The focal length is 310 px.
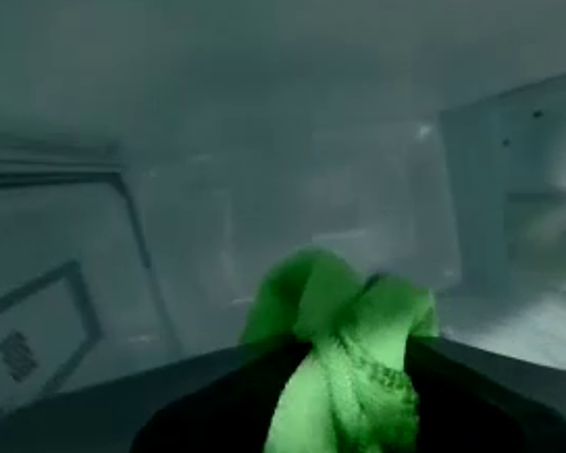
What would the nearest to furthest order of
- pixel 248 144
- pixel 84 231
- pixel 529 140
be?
pixel 529 140
pixel 84 231
pixel 248 144

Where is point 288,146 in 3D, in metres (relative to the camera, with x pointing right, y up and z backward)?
(0.003, 0.065, -0.250)

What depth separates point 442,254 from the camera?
28.4 cm

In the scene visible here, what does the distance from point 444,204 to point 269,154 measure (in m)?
0.171

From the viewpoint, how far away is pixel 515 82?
14.6cm

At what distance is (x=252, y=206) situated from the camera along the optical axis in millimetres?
258

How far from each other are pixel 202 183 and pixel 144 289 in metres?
0.095

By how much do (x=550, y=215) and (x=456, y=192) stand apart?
105 millimetres

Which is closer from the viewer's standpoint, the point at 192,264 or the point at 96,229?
the point at 96,229

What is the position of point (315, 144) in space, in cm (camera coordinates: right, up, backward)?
(2.5, 6.7, -25.1)

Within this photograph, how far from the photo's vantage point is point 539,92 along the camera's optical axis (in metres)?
0.139

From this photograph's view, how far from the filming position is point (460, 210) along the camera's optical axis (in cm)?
26.1

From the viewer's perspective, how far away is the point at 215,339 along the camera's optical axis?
0.900 ft

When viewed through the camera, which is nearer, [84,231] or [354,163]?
[84,231]

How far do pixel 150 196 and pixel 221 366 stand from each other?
0.645 ft

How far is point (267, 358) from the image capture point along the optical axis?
0.088 m

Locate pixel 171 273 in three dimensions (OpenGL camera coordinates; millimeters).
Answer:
(-91, -39, -260)

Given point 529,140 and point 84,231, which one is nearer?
point 529,140

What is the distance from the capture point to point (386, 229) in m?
0.273

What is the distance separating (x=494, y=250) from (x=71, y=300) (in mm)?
308

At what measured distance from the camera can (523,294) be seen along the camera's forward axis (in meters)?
0.201

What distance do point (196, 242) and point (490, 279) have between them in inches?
9.96

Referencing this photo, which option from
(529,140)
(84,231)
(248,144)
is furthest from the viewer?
(248,144)
